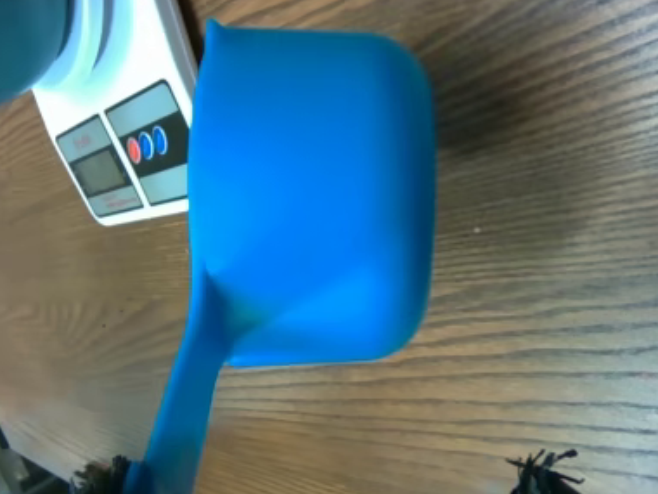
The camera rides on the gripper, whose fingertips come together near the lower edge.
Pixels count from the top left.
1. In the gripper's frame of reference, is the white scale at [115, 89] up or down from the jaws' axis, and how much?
0.044 metres up
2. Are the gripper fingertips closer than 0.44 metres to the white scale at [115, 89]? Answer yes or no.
yes
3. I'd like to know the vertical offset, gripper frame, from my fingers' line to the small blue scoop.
0.040 metres up
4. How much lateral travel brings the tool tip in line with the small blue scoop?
0.006 metres to the left
